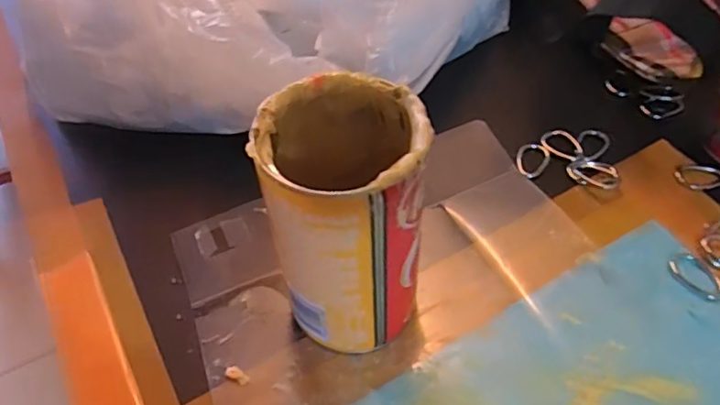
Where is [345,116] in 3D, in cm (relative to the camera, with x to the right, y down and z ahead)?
(-0.6, -3.4, 22.4)

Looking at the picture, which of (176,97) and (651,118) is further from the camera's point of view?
(651,118)

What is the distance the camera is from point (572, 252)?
303 millimetres

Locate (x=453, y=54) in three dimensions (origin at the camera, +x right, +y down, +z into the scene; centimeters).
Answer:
(6.7, -10.5, 40.2)

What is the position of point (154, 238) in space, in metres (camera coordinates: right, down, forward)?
(-0.169, 0.030, 0.466)

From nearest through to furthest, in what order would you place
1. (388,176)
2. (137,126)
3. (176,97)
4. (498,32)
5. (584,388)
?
(388,176) < (584,388) < (176,97) < (137,126) < (498,32)

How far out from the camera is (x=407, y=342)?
27.5cm

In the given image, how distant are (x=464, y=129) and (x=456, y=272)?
0.100 meters

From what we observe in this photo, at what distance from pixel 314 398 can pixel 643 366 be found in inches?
5.99

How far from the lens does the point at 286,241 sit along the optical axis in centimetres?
21.0

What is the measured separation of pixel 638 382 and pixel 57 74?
14.83 inches

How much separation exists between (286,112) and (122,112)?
183 mm

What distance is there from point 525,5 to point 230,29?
244 millimetres

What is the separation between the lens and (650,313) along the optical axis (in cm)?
27.8

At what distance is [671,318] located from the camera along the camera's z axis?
0.277m

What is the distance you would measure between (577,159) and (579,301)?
0.100m

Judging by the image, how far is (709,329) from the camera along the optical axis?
0.896ft

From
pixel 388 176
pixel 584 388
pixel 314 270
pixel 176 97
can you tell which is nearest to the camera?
pixel 388 176

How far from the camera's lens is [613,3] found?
0.308 meters

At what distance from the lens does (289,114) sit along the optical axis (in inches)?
8.64

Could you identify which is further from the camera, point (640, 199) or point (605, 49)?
point (605, 49)

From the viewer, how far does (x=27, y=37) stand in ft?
1.198

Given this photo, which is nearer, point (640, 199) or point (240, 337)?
point (240, 337)
